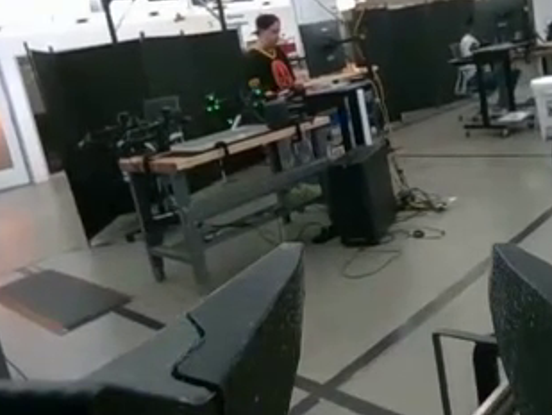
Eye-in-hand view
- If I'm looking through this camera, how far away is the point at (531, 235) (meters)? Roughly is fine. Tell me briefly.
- The point at (531, 235) sits 3.37 m from the camera.
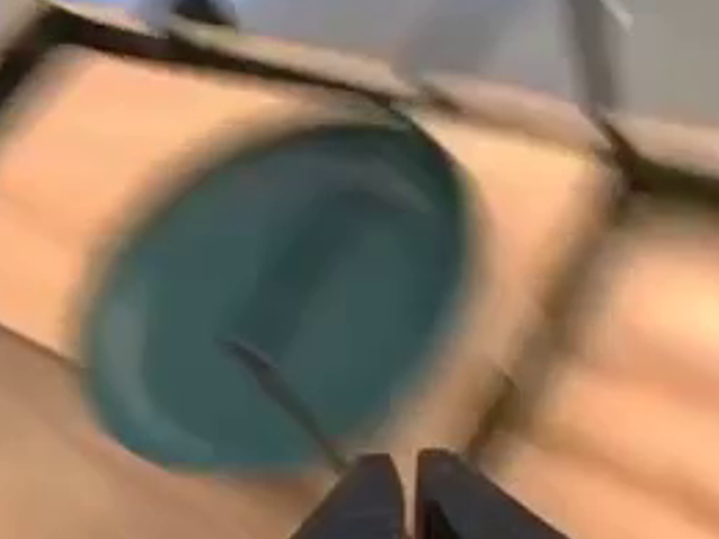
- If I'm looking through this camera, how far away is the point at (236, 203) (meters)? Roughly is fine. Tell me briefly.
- The point at (236, 203) sits 0.46 m from the camera.
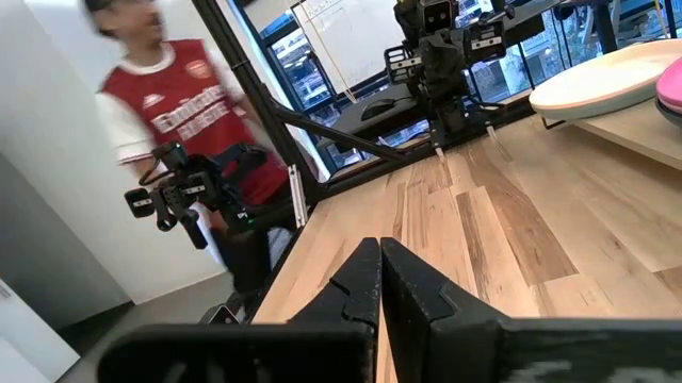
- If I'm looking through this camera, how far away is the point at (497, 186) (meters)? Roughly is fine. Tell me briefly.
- The point at (497, 186) sits 0.50 m from the camera.
